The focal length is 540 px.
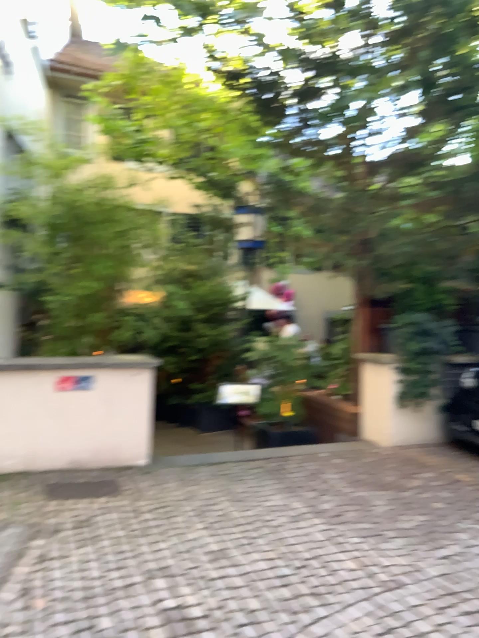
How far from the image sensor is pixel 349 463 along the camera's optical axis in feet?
16.1

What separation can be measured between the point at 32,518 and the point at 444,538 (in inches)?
104

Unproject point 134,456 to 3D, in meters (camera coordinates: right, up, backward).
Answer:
(-0.89, -1.23, -4.59)

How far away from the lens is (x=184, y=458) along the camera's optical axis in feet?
15.6

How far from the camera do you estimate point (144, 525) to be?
3.38 meters

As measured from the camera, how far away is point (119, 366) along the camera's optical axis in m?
4.57

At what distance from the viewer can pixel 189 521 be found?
11.5 feet

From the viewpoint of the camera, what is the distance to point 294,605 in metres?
2.62

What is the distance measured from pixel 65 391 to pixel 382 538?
2630 mm

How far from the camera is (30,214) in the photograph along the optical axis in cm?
470

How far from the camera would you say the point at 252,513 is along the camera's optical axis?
145 inches

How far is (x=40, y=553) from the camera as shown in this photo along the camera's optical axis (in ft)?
9.59

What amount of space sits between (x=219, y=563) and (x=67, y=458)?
1.95 metres

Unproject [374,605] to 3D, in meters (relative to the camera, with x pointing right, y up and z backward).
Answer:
(0.67, -1.46, -2.66)

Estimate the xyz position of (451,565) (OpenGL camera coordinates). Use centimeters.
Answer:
(124, -148, -313)
